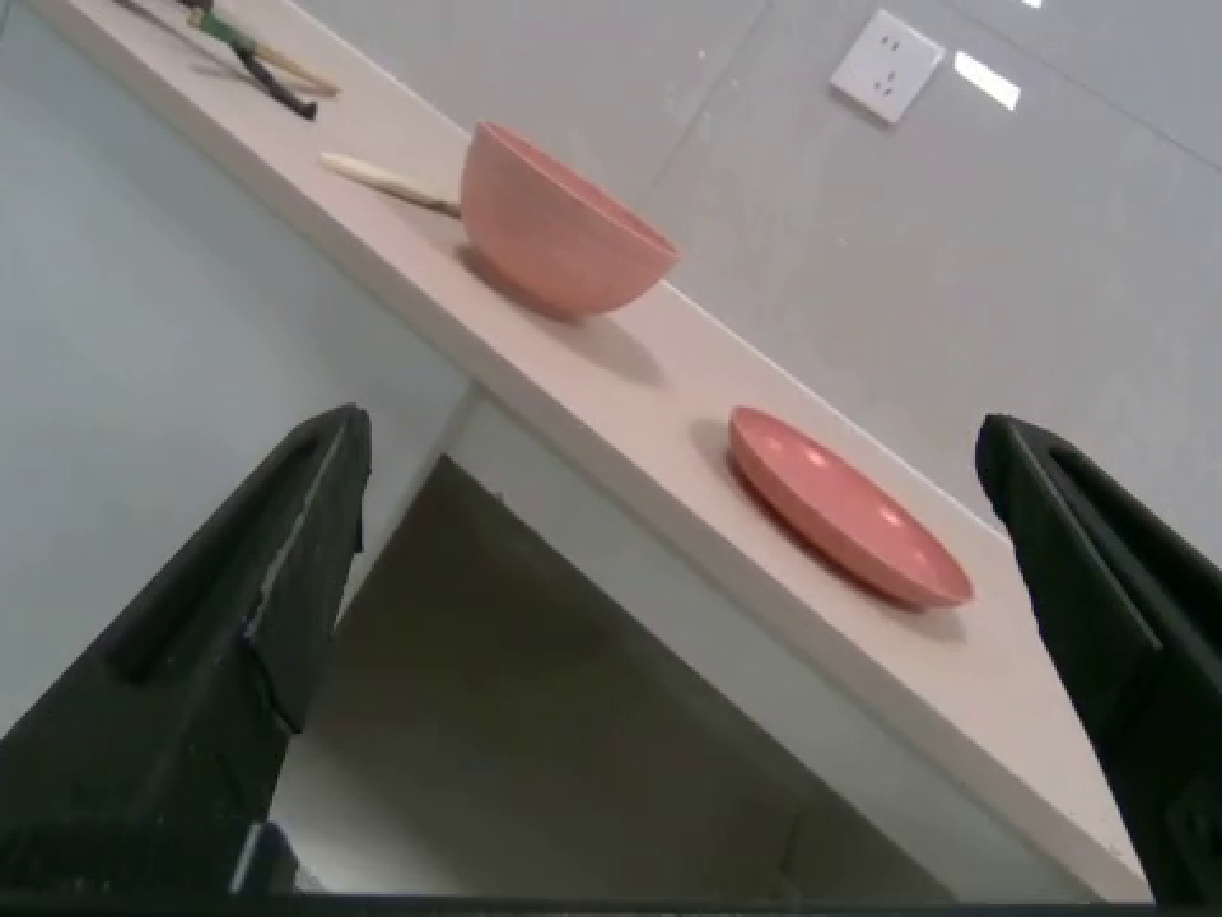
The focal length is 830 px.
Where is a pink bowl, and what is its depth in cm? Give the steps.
Position in the image: (563, 225)
Edges: (462, 180), (635, 296)
Size in pixels = sqrt((635 - 462)**2 + (296 - 180)**2) = 208 px
Real size ~ 12.5 cm
Depth = focal length * real size / size in pixels = 830 * 12.5 / 208 = 49.9 cm
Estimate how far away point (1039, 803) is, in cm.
35.8
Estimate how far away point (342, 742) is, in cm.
67.7
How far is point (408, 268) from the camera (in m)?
0.437
